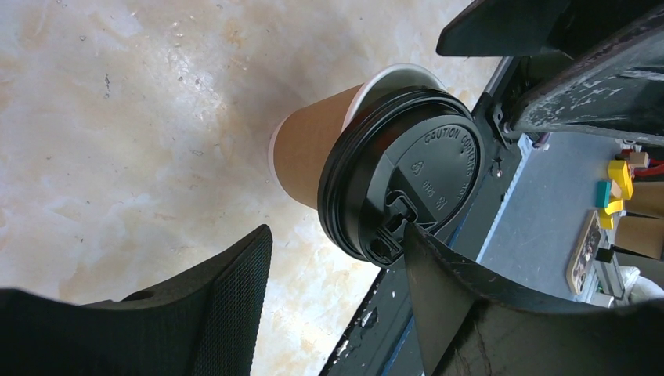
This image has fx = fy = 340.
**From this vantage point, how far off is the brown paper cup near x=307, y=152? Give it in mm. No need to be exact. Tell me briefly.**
Looks like 168 millimetres.

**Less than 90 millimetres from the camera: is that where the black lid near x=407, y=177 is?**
no

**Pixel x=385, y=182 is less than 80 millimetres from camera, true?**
no

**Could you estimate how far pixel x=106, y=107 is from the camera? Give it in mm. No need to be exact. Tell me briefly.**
It's 161 millimetres away.

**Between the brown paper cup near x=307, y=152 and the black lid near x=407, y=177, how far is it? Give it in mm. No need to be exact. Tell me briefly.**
About 53 millimetres.

